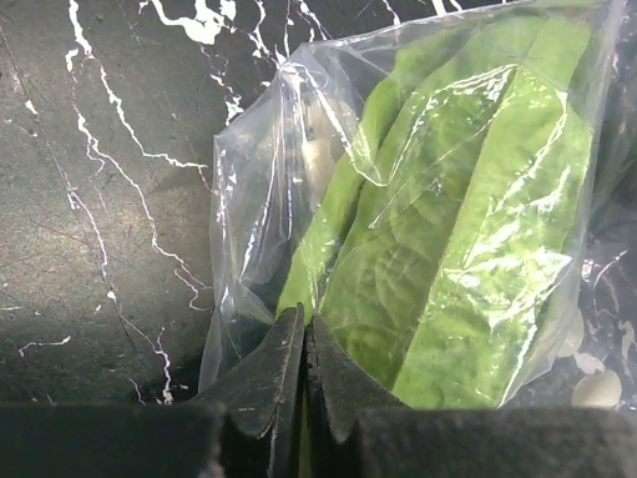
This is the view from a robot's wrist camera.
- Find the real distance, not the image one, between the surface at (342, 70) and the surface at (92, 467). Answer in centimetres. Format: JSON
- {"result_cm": 18.2}
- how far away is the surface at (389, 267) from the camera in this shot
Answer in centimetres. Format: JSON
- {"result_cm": 14.7}
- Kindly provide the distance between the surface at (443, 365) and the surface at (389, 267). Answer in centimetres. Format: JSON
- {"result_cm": 3.2}
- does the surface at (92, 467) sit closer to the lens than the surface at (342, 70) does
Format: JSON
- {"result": true}
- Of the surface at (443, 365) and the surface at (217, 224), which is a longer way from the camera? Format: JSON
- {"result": "surface at (217, 224)"}
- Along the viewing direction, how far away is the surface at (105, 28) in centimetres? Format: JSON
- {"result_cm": 15.6}
